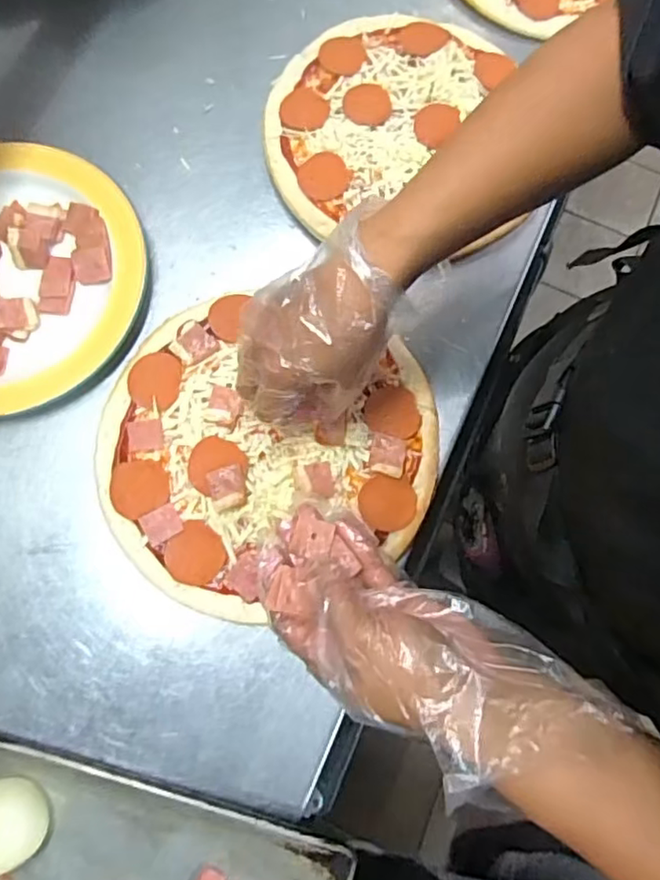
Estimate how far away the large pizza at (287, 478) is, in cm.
47.8
